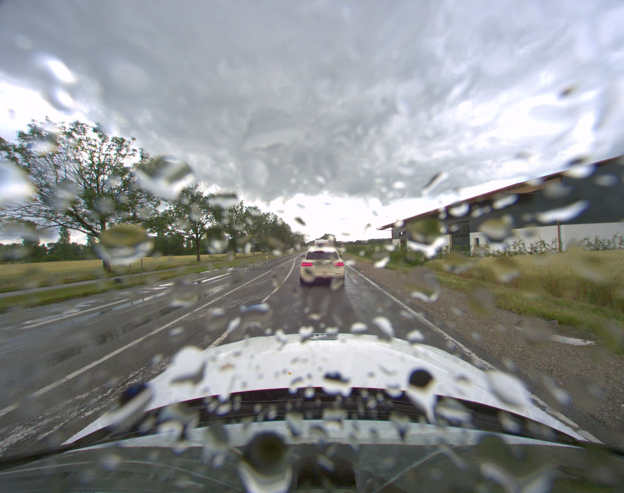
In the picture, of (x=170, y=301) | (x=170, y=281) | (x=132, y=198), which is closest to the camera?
(x=170, y=301)

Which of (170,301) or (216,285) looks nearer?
(170,301)

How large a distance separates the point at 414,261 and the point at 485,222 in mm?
22477

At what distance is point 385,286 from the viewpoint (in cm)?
895

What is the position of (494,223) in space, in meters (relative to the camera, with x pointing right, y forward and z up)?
(24.69, 32.32, 2.90)

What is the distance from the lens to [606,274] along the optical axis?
6324 mm

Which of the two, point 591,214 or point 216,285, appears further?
point 591,214

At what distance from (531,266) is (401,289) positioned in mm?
5619

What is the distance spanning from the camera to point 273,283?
9.81m

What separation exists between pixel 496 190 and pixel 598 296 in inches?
920

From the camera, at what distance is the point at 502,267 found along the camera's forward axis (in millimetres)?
10036

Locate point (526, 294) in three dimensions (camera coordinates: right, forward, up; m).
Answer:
(6.27, 6.96, -1.46)

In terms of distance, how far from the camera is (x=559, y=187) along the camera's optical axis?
23399mm

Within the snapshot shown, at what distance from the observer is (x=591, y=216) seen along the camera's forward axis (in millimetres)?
22910

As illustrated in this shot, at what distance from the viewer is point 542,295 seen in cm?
694

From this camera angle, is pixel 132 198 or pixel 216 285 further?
pixel 132 198

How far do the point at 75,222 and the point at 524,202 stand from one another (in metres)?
43.9

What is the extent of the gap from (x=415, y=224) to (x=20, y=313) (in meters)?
62.7

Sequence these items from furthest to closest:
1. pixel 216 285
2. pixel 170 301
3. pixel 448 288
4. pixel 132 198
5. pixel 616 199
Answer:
pixel 616 199 > pixel 132 198 > pixel 216 285 > pixel 448 288 > pixel 170 301

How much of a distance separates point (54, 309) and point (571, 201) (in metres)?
37.4

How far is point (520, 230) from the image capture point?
28.3 meters

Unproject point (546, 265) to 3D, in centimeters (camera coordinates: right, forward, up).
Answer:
(876, 890, -78)

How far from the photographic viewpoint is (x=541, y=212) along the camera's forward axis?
25.4 meters
